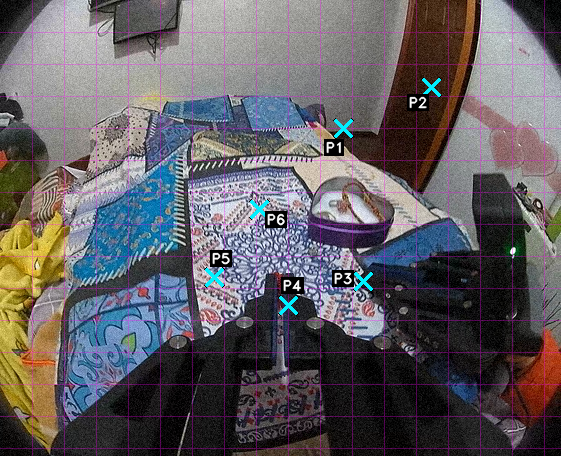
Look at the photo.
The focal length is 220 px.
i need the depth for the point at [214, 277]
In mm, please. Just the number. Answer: 183
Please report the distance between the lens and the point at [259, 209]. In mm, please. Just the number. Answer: 271
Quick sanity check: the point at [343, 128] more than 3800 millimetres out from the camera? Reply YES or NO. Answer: NO
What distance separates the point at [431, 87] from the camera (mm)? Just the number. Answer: 1202
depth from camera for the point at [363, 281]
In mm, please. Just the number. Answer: 189
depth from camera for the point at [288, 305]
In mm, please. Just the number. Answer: 95
